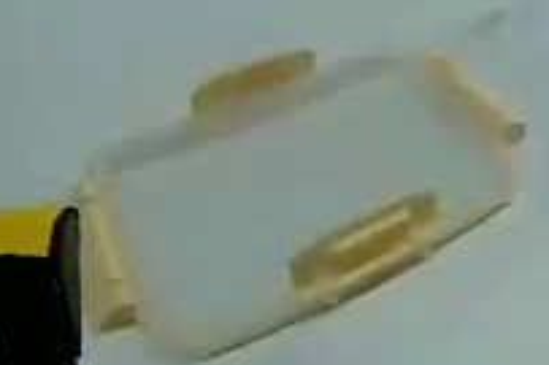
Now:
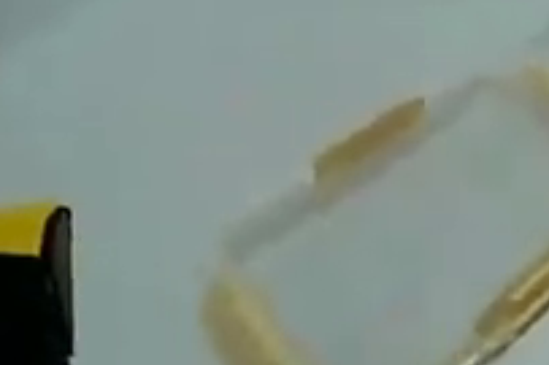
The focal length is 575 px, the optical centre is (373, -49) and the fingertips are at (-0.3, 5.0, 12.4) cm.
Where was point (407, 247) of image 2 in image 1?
[262, 192]
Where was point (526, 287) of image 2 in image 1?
[348, 243]
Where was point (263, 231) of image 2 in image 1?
[135, 154]
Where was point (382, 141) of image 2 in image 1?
[259, 89]
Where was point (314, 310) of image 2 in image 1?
[159, 230]
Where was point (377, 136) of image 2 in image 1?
[252, 81]
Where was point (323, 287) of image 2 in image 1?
[173, 212]
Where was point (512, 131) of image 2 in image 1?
[401, 108]
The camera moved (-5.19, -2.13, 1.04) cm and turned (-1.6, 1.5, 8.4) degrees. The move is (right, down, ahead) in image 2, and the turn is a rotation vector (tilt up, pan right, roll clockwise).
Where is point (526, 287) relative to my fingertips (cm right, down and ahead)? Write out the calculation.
Match in image 1: (348, 243)
Lens distortion: too large to triangulate
Depth by eye ≈ 17.1 cm
Right of the camera ≈ 5.3 cm
Down from the camera ≈ 11.8 cm
Offset = (right, down, depth) - fingertips = (5.3, 11.8, 17.1) - (-0.3, 5.0, 12.4) = (5.6, 6.8, 4.7) cm
Between the fingers? no
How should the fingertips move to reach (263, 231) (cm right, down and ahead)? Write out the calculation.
Match in image 1: (135, 154)
Lens distortion: too large to triangulate
Depth by eye ≈ 23.2 cm
Right of the camera ≈ -4.9 cm
Down from the camera ≈ 12.5 cm
Offset = (right, down, depth) - fingertips = (-4.9, 12.5, 23.2) - (-0.3, 5.0, 12.4) = (-4.6, 7.5, 10.8) cm
Between the fingers? no
